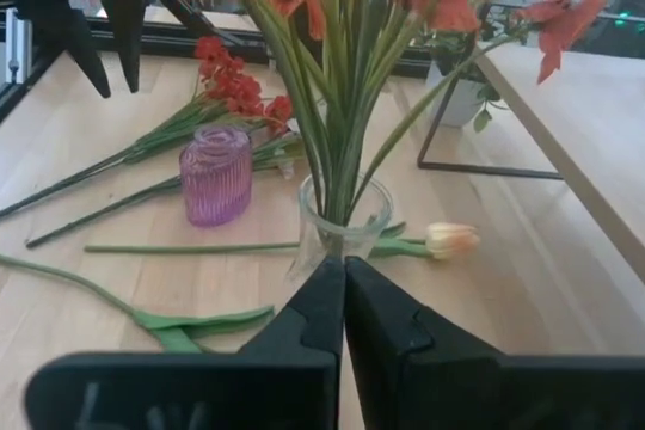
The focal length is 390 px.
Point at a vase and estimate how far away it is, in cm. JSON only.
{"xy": [215, 157], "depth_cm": 30.8}
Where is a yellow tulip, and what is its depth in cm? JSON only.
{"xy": [452, 240], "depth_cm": 33.3}
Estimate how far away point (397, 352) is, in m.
0.06
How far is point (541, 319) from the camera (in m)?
0.32
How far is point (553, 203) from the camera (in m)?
0.43
